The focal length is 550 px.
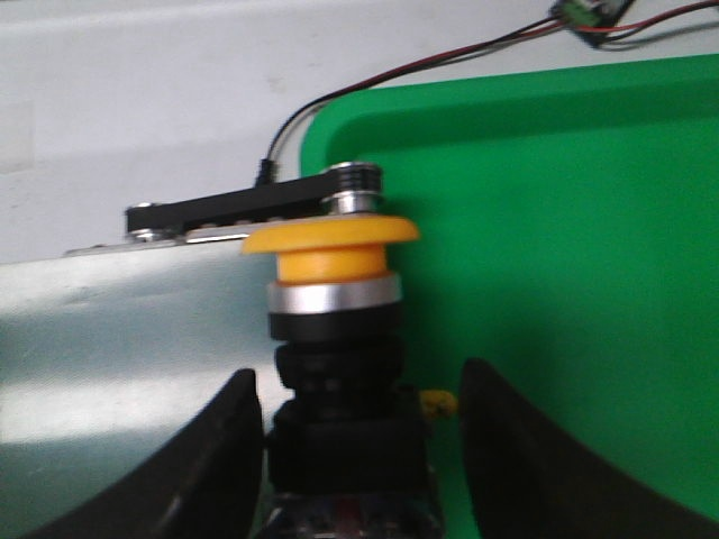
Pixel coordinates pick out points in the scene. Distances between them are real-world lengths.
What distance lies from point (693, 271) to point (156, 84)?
0.31m

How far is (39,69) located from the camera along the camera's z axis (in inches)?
12.72

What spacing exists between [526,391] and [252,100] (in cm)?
21.6

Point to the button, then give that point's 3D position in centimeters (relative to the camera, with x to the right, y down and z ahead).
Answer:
[334, 325], at (-0.4, 1.3, 10.5)

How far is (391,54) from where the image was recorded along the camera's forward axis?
319mm

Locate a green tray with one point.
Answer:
[563,225]

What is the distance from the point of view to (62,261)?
22.4 cm

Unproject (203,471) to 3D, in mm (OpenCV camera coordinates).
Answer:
(-21, 30, 78)

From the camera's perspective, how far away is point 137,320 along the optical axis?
220 mm

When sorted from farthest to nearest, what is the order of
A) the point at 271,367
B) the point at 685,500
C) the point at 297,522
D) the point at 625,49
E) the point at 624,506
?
the point at 625,49
the point at 685,500
the point at 271,367
the point at 297,522
the point at 624,506

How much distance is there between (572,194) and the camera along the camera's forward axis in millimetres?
300

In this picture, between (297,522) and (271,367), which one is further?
(271,367)

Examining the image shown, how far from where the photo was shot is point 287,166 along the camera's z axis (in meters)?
0.30

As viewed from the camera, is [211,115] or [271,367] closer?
[271,367]

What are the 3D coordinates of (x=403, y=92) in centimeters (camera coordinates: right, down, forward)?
(2.4, -8.3, 27.9)

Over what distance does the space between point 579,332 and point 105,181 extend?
26.5 cm

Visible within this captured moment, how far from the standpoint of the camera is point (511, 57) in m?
0.31

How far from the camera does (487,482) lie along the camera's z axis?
72 mm
